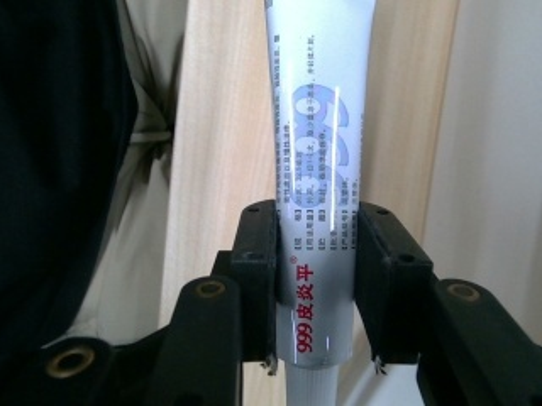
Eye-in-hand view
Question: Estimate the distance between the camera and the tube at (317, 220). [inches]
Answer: about 3.6 inches

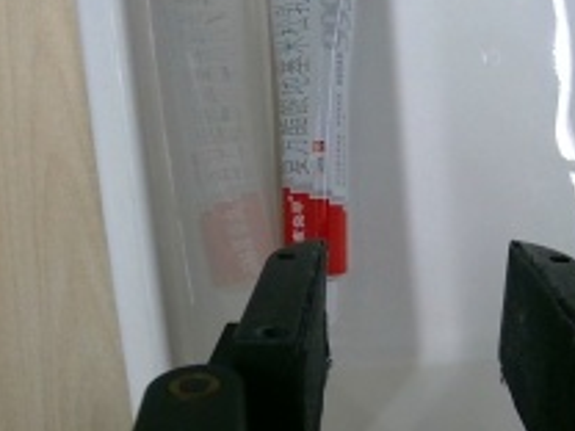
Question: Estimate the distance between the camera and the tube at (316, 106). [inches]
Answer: about 8.0 inches

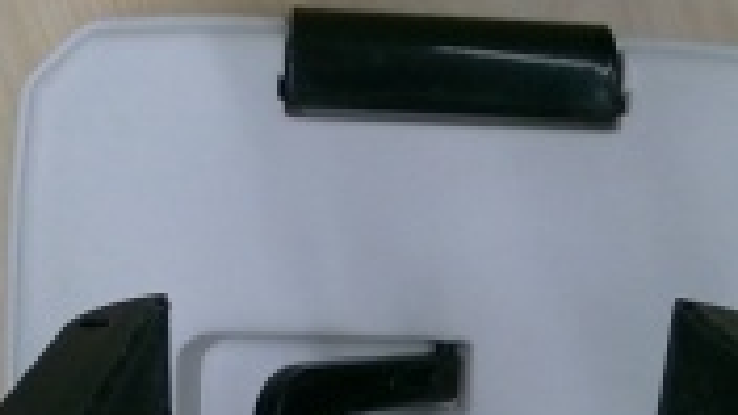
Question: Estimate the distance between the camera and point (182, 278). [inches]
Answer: about 7.0 inches

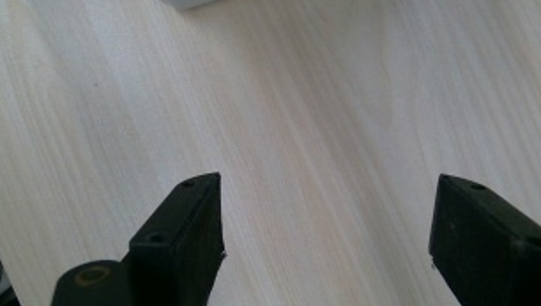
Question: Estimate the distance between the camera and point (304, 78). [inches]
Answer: about 8.4 inches

